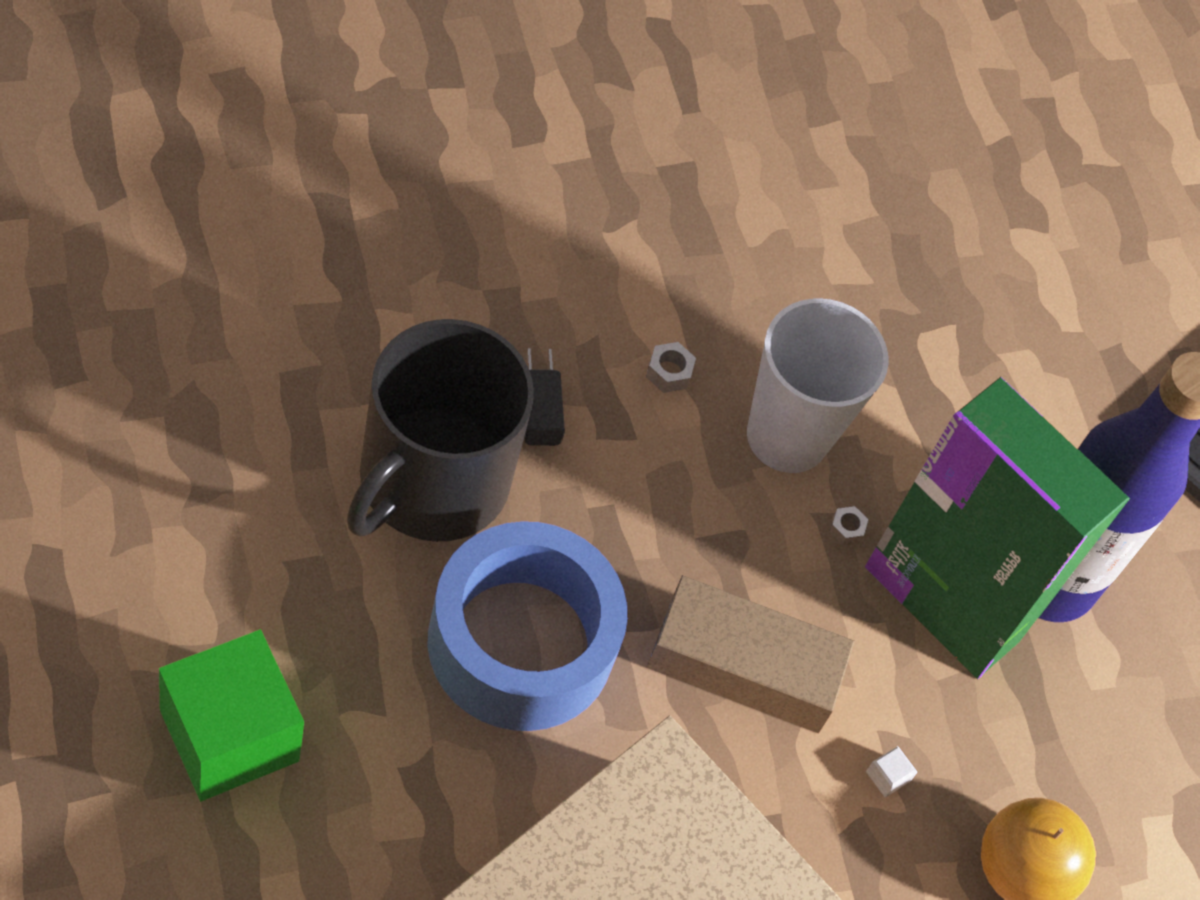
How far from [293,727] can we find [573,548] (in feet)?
0.617

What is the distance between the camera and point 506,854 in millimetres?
1125

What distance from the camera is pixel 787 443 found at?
1.320m

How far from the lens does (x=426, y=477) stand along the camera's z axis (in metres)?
1.232

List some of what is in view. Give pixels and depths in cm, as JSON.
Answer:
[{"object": "charger", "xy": [545, 406], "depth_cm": 132.7}, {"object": "box", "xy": [993, 527], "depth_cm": 120.7}]

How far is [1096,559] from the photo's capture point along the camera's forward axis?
1.263 m

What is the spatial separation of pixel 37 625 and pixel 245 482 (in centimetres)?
14.3

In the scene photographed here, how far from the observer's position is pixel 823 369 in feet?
4.411

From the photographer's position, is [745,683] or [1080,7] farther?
[1080,7]

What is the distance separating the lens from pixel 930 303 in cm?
143.3

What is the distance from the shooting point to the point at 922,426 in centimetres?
138.6

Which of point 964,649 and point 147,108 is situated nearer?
point 964,649

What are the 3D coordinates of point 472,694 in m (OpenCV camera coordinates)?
(-0.069, 0.132, 1.225)

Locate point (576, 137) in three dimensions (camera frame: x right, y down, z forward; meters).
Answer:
(-0.015, -0.200, 1.452)

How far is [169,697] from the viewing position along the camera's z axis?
1172mm

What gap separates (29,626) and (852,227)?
1.877ft

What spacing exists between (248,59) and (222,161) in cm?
8.2

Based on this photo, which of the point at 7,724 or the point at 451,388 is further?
the point at 451,388
